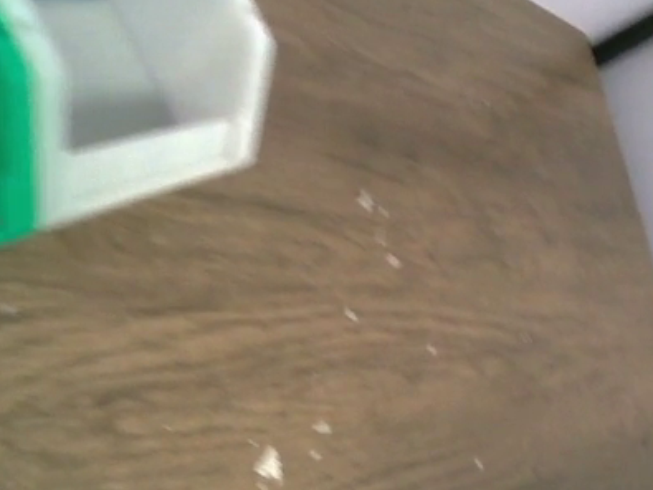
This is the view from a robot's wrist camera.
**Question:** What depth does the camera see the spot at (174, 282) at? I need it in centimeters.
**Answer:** 32.7

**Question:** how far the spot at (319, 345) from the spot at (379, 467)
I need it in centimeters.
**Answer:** 8.1

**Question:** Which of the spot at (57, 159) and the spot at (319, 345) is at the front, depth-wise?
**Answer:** spot at (57, 159)

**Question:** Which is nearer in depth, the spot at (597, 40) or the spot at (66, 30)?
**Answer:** spot at (66, 30)

